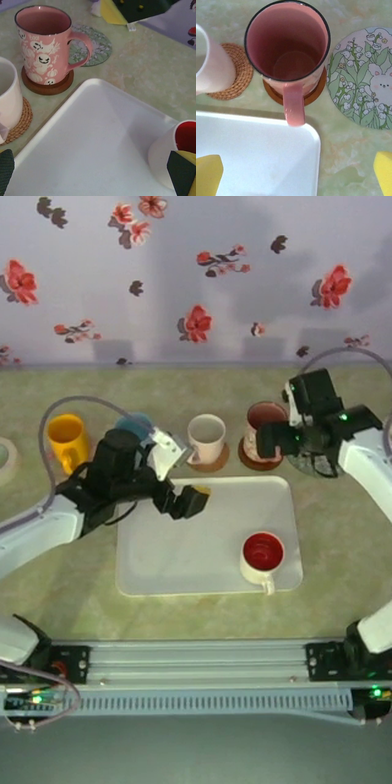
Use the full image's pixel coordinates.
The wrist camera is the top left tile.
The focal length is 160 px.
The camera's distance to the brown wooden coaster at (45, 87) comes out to 31.7 cm.
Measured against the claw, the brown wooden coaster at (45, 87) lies left.
